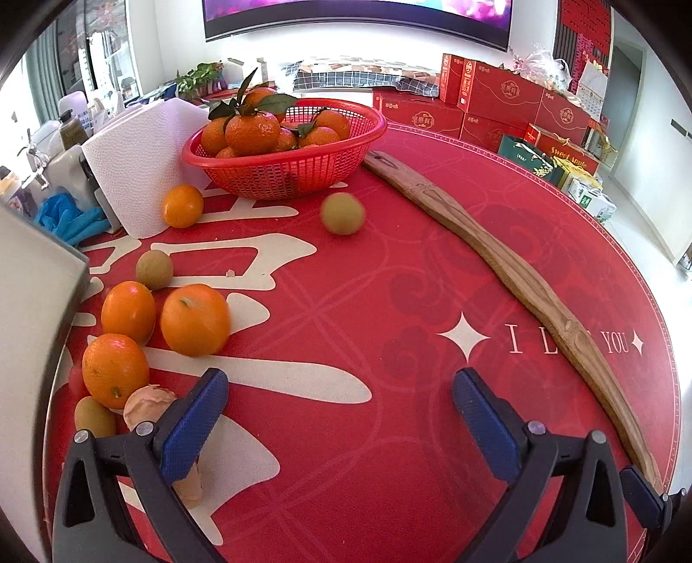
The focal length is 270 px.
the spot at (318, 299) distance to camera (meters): 0.141
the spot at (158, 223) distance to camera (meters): 0.173
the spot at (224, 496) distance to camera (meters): 0.082
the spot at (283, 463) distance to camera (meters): 0.093
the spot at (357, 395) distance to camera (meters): 0.111
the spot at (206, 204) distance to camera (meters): 0.198
